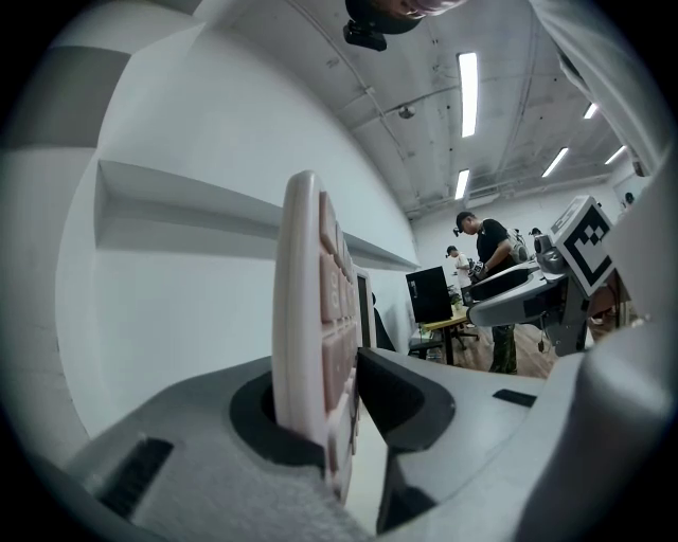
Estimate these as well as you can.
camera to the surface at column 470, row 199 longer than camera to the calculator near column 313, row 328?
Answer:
yes
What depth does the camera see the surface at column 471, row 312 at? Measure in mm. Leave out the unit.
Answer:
147
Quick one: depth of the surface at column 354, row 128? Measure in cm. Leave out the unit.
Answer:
166.5
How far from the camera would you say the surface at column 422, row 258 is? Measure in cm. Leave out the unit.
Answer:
468.4
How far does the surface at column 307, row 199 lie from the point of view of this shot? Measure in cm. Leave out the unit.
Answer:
6.7
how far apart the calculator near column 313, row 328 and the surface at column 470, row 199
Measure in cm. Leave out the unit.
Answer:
575.6
